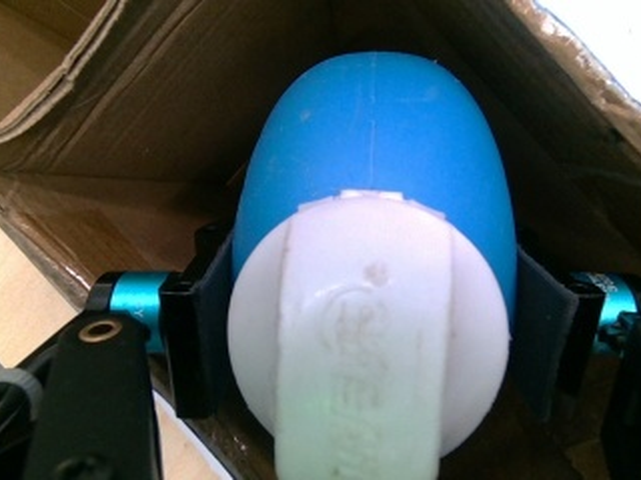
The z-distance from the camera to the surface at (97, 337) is 2.6 inches.
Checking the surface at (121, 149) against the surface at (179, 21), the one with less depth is the surface at (179, 21).
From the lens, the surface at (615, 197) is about 3.5 inches away.
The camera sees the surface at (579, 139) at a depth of 3.3 inches.
